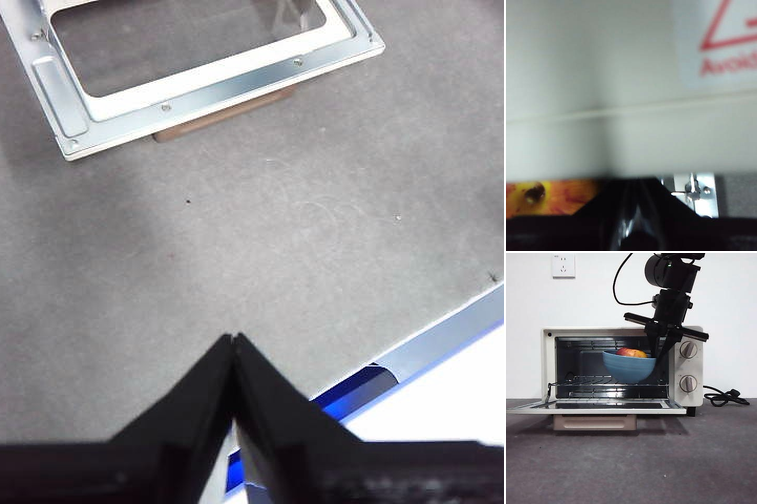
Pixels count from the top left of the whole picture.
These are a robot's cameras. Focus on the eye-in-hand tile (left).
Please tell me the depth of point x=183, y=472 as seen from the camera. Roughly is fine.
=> 0.07 meters.
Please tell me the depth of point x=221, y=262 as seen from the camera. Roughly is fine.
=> 0.38 meters.
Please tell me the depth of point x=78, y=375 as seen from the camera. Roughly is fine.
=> 0.33 meters.
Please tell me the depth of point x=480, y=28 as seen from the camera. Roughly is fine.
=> 0.50 meters.
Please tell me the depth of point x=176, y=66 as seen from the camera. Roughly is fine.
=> 0.42 meters.
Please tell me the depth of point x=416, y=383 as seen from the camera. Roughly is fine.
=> 0.39 meters.
